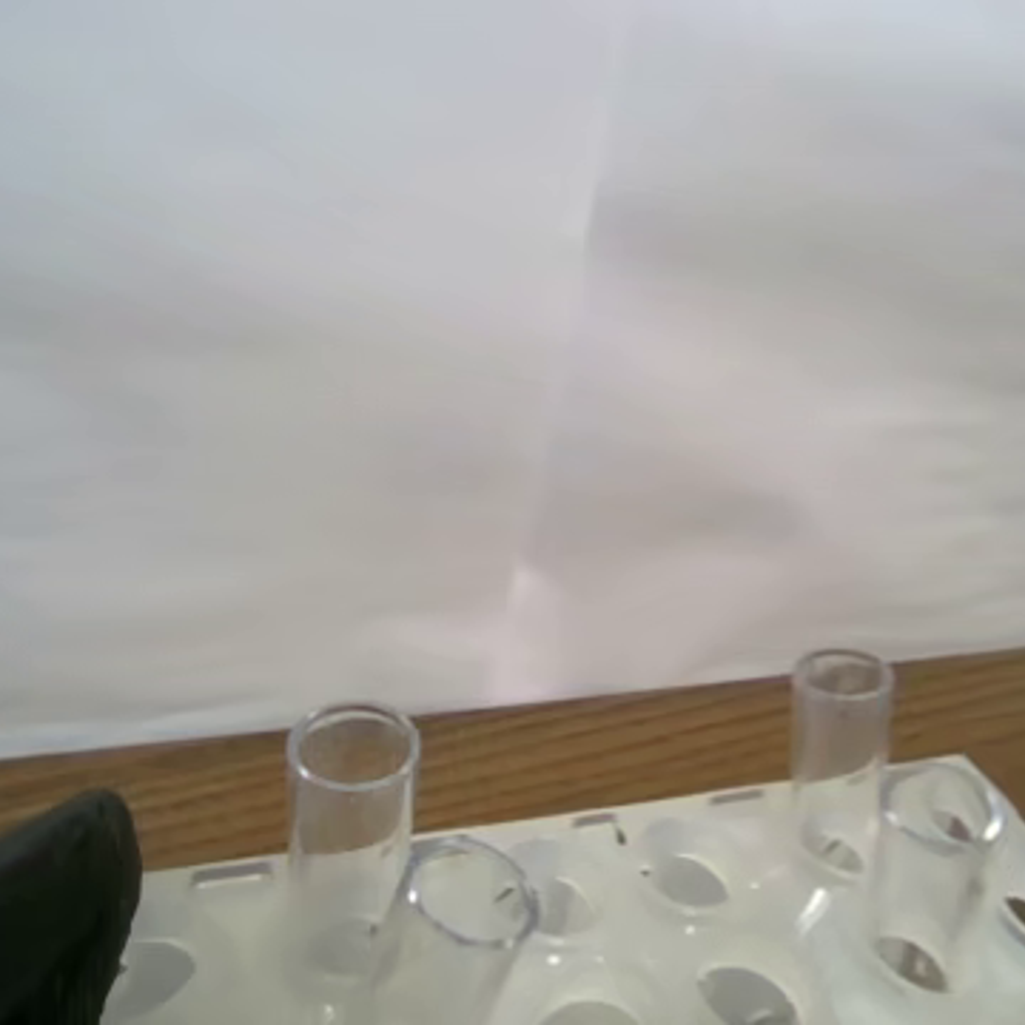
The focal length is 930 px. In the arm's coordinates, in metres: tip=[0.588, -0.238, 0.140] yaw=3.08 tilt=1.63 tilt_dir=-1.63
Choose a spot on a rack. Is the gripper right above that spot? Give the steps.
Rack: pixel (667, 884)
Spot straight below the gripper: below the picture
Gap right in the picture ≈ 0.021 m
Gap up in the picture ≈ 0.050 m
Picture right, in the arm's axes = (cos(yaw), sin(yaw)) = (cos(3.08), sin(3.08)) = (-0.998, 0.062)
Picture up, in the arm's axes = (-sin(yaw), cos(yaw)) = (-0.062, -0.998)
Move = gap right × picture right + gap up × picture up = 0.021 × (-0.998, 0.062) + 0.050 × (-0.062, -0.998) = (-0.024, -0.049) m
Goal = tip + move = (0.588, -0.238) + (-0.024, -0.049) = (0.564, -0.287) m
Distance to move = √((-0.024)² + (-0.049)²) = 0.055 m
Lined up (within 0.02 m)? 0.055 ≥ 0.02, so no
